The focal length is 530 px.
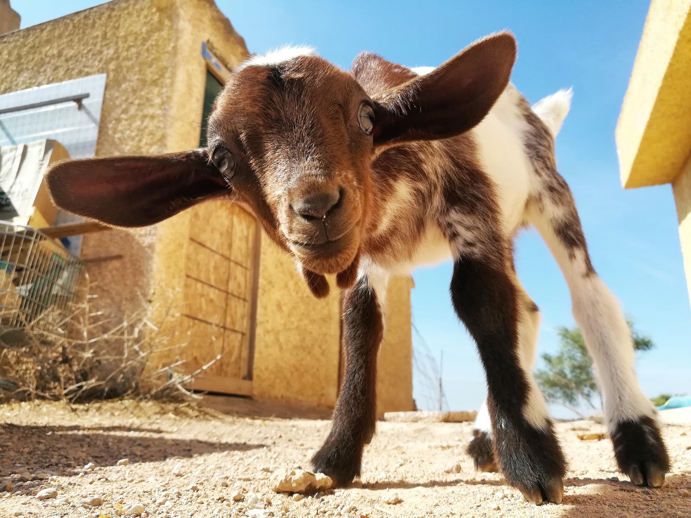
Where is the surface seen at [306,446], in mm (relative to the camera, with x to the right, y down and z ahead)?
(-244, 1183, 3326)

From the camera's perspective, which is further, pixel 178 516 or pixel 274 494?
pixel 274 494

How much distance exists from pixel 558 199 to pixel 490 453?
1.29 metres

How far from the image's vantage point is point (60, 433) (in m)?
2.91

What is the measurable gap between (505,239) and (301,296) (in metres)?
5.50

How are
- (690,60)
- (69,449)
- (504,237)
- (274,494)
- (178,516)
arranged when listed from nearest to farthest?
(178,516) < (274,494) < (504,237) < (69,449) < (690,60)

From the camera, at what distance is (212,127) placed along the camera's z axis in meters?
1.83

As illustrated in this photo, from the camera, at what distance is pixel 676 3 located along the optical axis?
3.31m

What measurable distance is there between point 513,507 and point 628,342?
4.16 feet

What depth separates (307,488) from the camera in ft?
6.12

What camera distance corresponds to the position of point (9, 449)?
243cm

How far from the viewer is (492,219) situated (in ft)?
6.97

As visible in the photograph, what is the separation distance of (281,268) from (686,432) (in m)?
5.17

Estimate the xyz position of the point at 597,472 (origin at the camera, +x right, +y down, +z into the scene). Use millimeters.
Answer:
(1100, 931, 2297)

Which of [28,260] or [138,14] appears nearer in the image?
[28,260]

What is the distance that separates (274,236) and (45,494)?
110 centimetres

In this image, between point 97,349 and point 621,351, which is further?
point 97,349

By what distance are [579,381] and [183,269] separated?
31.4 feet

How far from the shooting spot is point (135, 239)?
5.20m

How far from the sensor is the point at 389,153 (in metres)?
2.19

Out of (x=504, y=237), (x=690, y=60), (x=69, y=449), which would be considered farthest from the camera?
(x=690, y=60)

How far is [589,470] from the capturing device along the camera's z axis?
2385 mm

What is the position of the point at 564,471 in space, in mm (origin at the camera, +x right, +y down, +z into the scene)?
(699, 676, 1679)
